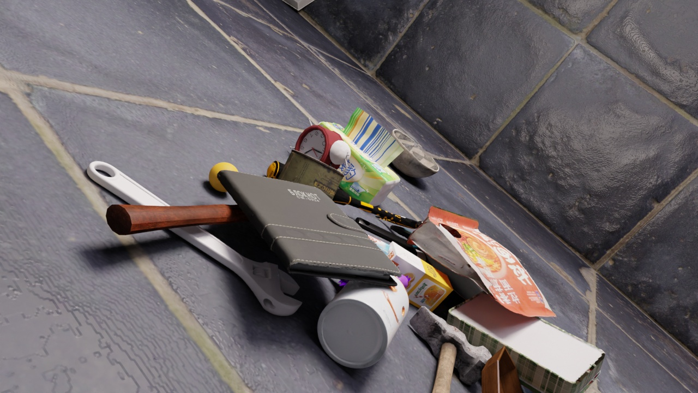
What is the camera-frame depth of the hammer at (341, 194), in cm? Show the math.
Edge pixels: (268, 167), (420, 223)
Real size across the line of sight ≈ 28.9 cm
Size in pixels = √((420 - 268)² + (223 - 167)²) = 162 px
Focal length ≈ 500 px
Distance = focal length × real size / size in pixels = 500 × 28.9 / 162 = 89.2 cm
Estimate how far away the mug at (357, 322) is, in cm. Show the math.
Edge pixels: (361, 283), (361, 368)
Real size across the line of sight ≈ 9.9 cm
Size in pixels = 368 - 283 = 85 px
Distance = focal length × real size / size in pixels = 500 × 9.9 / 85 = 58.2 cm
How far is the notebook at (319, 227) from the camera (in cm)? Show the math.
Edge pixels: (218, 174), (394, 285)
Real size across the line of sight ≈ 25.0 cm
Size in pixels = √((394 - 218)² + (285 - 174)²) = 208 px
Distance = focal length × real size / size in pixels = 500 × 25.0 / 208 = 60.1 cm
